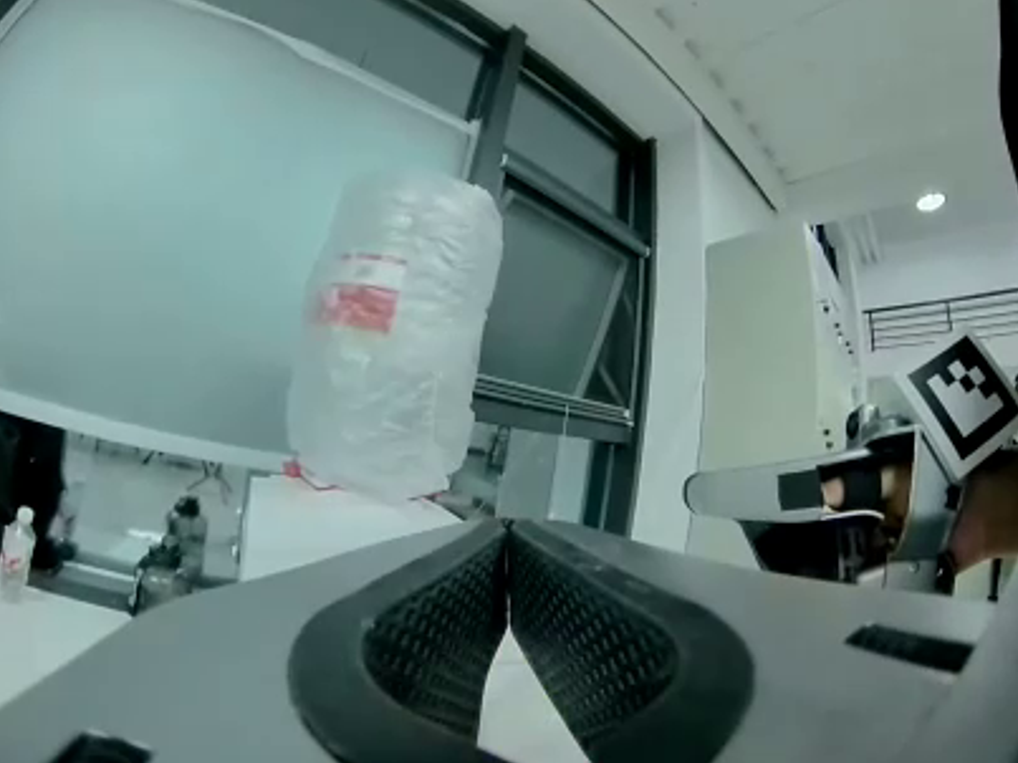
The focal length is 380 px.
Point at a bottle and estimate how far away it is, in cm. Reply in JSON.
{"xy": [395, 339], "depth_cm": 47.2}
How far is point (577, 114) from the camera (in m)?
1.96
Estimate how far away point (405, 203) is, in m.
0.51
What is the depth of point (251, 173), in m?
0.95
